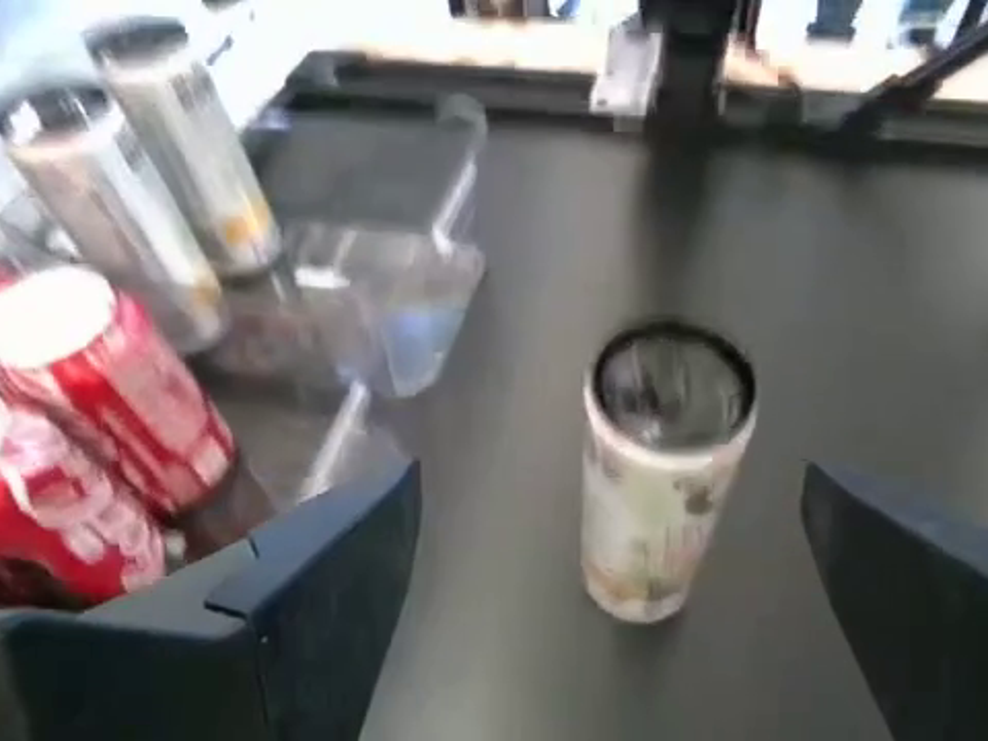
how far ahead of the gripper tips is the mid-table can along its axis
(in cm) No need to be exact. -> 9 cm or so.
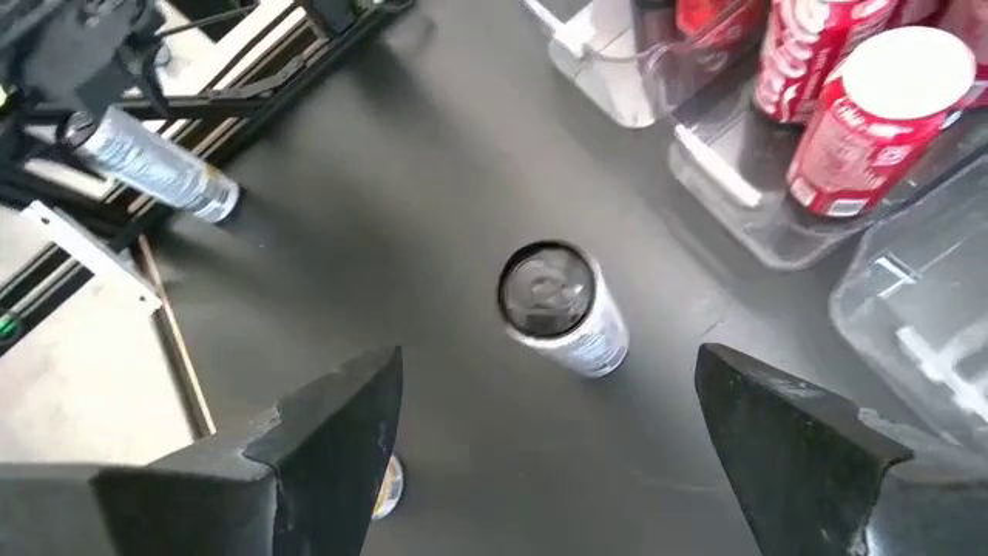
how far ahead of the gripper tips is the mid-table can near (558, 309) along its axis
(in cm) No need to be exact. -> 14 cm or so.
